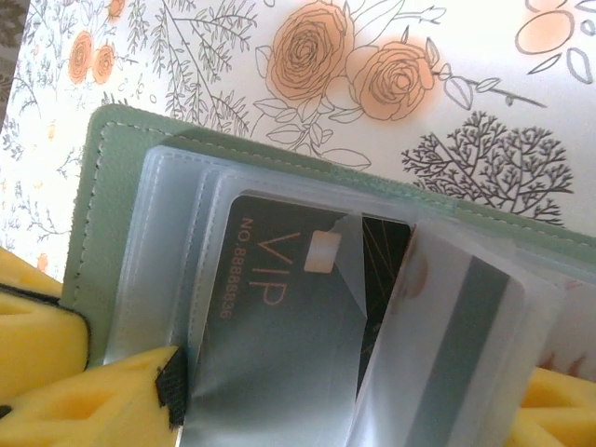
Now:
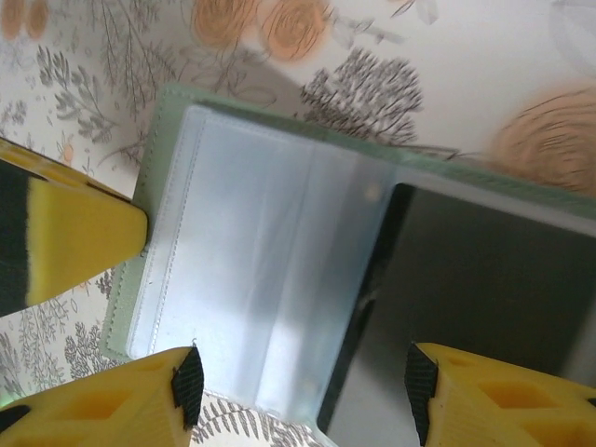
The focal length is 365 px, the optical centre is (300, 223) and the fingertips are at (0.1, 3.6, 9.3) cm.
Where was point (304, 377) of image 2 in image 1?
out of view
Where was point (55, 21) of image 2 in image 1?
[121, 68]
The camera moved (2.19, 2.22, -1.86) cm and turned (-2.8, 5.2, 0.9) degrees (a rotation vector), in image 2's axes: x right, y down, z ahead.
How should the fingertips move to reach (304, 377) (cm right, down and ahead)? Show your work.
In image 1: out of view, so can't triangulate
Depth by eye ≈ 12.1 cm
Right of the camera = (x − centre x) × depth ÷ focal length = (304 − 300) × 12.1 ÷ 365 = 0.1 cm
Down from the camera = (y − centre y) × depth ÷ focal length = (377 − 223) × 12.1 ÷ 365 = 5.1 cm
Offset = (right, down, depth) − fingertips = (0.1, 5.1, 12.1) − (0.1, 3.6, 9.3) = (0.0, 1.5, 2.8) cm
Is that point where the fingertips would close? no
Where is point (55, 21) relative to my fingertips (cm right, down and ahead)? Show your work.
In image 1: (121, 68)
Lens distortion: small
Corrected for the turn = (121, 68) rotated by (2.8, -5.2, -0.9) degrees = (70, 41)
Parallax in y = 41 − 21 = 20 px
Pixels from centre = 41 − 223 = -182 px
Depth = (focal length × move down − pixels from centre × move ahead) ÷ parallax = (365 × 2.22 − (-182) × (-1.86)) ÷ 20 = (810.3 − 338.52) ÷ 20 = 471.78 ÷ 20 = 23.6 cm
Right of the camera ≈ -16.1 cm
Down from the camera ≈ -13.2 cm
Offset = (right, down, depth) − fingertips = (-16.1, -13.2, 23.6) − (0.1, 3.6, 9.3) = (-16.2, -16.8, 14.3) cm
Is that point where the fingertips would close? no
